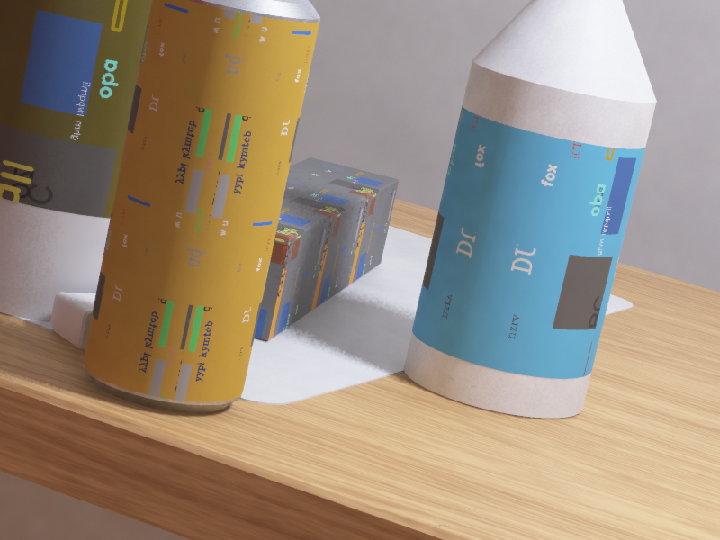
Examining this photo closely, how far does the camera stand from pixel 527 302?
0.764m

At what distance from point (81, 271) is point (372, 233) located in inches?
8.28

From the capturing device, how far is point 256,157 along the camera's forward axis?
2.204ft

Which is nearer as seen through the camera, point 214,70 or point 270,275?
point 214,70

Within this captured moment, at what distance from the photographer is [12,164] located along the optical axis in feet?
2.468

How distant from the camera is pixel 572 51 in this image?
75.4cm

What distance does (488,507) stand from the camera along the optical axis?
66.2cm

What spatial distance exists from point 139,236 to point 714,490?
0.706 feet

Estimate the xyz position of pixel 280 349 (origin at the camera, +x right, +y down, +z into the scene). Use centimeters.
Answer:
(-2.9, 2.9, 79.4)

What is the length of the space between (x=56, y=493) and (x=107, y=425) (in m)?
0.826

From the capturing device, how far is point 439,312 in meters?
0.779

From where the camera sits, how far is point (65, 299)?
2.443 feet

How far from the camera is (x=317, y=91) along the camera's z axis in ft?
4.493

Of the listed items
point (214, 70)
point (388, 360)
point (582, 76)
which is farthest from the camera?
point (388, 360)

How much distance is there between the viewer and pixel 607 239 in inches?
30.35

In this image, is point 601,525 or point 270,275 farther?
point 270,275

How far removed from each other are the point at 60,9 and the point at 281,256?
0.124 meters

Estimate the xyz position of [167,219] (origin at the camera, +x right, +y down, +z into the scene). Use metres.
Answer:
(-0.060, -0.016, 0.672)

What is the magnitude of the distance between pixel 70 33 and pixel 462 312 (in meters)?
0.169

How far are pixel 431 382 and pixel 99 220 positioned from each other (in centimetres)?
13.3

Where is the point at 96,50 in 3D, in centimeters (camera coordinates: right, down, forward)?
(-9.0, -7.5, 74.3)

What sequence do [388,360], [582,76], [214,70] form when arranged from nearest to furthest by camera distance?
1. [214,70]
2. [582,76]
3. [388,360]

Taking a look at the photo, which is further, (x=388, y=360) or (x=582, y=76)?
(x=388, y=360)
